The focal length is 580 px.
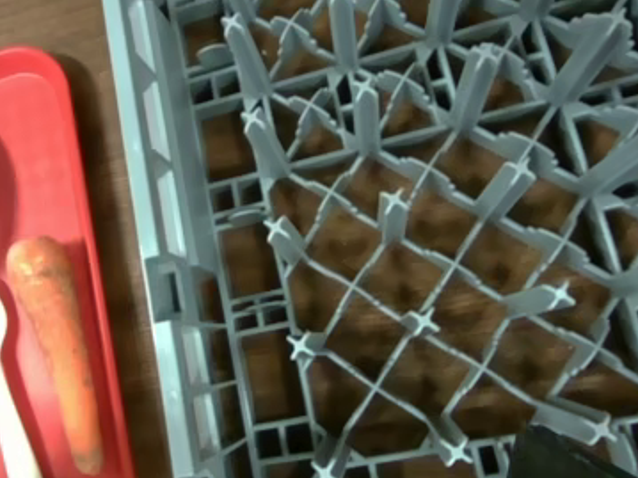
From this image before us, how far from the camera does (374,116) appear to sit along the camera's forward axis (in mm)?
282

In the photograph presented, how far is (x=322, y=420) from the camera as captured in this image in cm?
32.0

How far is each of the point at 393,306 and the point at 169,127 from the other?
0.158m

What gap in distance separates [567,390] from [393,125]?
168 mm

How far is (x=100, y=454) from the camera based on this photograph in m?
0.324

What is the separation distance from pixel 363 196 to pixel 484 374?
116 mm

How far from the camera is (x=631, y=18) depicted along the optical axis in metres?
0.336

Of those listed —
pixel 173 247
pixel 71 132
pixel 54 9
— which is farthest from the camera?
pixel 54 9

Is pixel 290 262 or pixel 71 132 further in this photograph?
pixel 71 132

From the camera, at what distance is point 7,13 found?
0.399m

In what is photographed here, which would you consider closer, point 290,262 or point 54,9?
point 290,262

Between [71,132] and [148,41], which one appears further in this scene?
[71,132]

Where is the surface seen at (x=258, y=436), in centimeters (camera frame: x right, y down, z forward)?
(-3.4, 11.0, 32.0)

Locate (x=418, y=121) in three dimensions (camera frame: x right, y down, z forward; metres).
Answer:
(0.056, -0.067, 0.342)

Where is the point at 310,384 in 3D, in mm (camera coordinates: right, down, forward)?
(-6, 81, 325)

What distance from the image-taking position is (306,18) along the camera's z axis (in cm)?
34.8

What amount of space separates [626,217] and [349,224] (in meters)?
0.142

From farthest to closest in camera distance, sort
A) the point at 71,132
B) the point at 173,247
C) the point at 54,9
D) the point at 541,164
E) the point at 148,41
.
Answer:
the point at 54,9 → the point at 71,132 → the point at 541,164 → the point at 148,41 → the point at 173,247

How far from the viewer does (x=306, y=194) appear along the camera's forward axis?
0.344 metres

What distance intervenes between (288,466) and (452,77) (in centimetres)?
23.8

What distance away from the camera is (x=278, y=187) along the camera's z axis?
342mm

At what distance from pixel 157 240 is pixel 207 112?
130 millimetres

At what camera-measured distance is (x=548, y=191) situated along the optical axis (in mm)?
331
